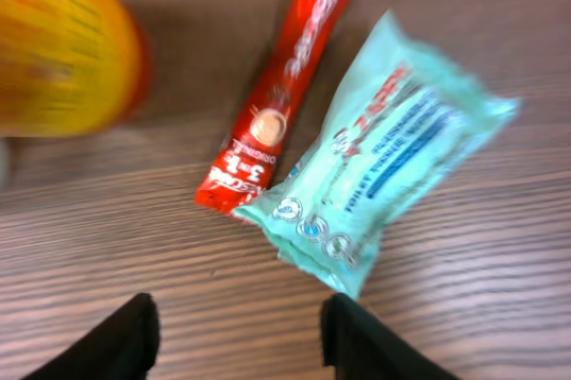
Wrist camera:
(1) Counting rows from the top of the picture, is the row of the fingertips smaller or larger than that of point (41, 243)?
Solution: The row number is larger for the fingertips.
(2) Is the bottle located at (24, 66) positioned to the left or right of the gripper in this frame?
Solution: Left for the bottle located at (24, 66).
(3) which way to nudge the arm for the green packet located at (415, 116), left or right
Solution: Right, that's it.
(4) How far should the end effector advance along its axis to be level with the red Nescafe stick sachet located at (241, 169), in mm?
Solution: Around 85 mm to go.
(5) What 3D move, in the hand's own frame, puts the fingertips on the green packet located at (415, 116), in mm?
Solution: Shift 73 mm to the right, 36 mm up and 75 mm forward.
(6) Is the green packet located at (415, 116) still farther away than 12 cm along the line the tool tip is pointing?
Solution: no
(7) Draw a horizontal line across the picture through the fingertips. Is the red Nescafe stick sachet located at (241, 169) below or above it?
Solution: In the picture, the red Nescafe stick sachet located at (241, 169) is above the fingertips.
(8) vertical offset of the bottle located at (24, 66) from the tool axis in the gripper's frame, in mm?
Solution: The TCP, moving up or down in the end effector's frame to center on the bottle located at (24, 66), needs to go 63 mm up.
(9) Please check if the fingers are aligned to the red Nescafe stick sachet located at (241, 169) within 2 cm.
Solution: yes
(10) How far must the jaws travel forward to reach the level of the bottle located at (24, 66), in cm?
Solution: The bottle located at (24, 66): 0.9 cm.
